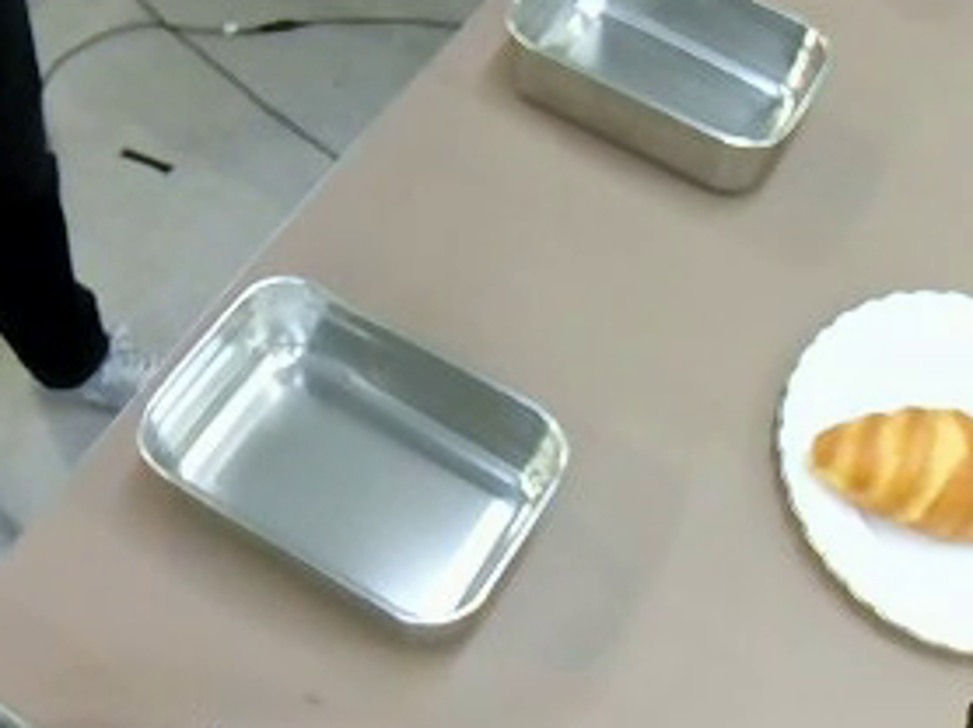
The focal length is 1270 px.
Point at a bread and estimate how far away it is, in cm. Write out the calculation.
Position in the image: (925, 467)
Edges: (939, 411), (939, 537)
Span in the image = 537 - 411 = 126 px
Physical span ≈ 6.6 cm
Depth = focal length · physical span / span in the image = 1270 · 6.6 / 126 = 66.5 cm
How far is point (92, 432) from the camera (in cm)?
162.6
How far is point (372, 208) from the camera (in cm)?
72.3
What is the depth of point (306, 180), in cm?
185.0
